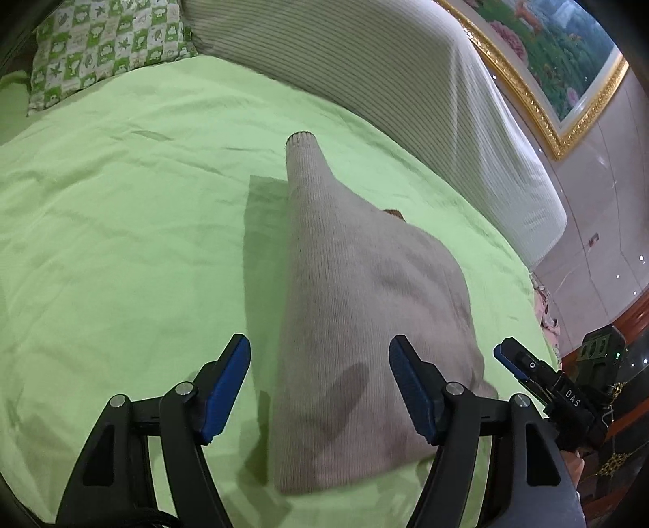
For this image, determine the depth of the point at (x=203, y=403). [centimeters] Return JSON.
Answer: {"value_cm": 6.6}
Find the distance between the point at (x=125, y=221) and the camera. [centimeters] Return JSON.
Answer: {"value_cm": 16.4}
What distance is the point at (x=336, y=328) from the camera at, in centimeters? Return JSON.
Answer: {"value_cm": 14.8}
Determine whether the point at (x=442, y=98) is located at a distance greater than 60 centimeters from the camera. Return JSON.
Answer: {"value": false}
